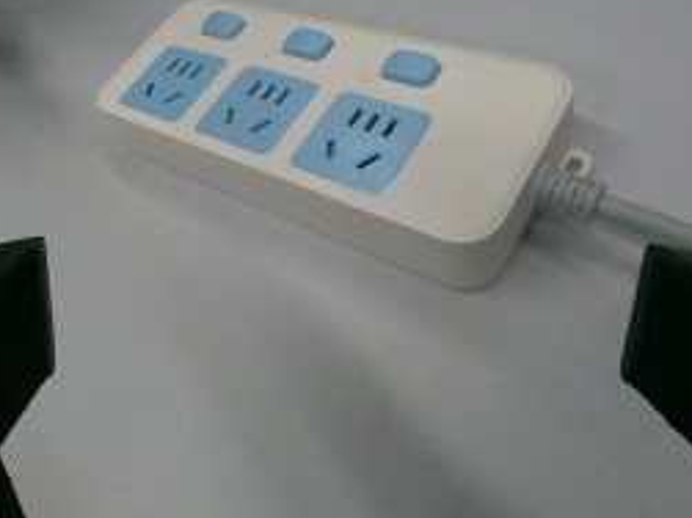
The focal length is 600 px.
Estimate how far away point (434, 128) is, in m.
0.181
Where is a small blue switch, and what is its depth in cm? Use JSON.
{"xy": [224, 23], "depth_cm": 24.0}
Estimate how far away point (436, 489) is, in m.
0.152
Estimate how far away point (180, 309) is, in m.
0.207
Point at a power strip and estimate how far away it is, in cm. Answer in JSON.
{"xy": [379, 133], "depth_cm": 18.6}
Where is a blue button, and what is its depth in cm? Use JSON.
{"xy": [412, 67], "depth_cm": 19.5}
